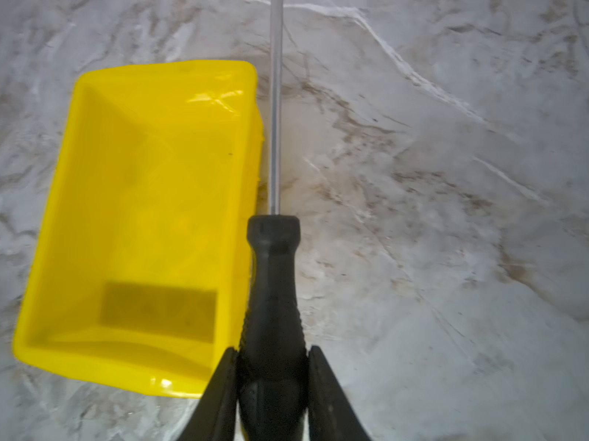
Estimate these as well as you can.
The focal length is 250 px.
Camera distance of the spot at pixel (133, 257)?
The spot at pixel (133, 257) lies at roughly 25.5 cm from the camera.
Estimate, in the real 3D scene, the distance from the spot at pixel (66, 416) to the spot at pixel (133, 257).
The estimated distance from the spot at pixel (133, 257) to the spot at pixel (66, 416) is 16.5 cm.
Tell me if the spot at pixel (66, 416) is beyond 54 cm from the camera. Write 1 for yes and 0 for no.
0
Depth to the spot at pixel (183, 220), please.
The spot at pixel (183, 220) lies at roughly 25.8 cm from the camera.
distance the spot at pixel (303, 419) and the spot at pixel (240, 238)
The direct distance between the spot at pixel (303, 419) and the spot at pixel (240, 238) works out to 13.7 cm.
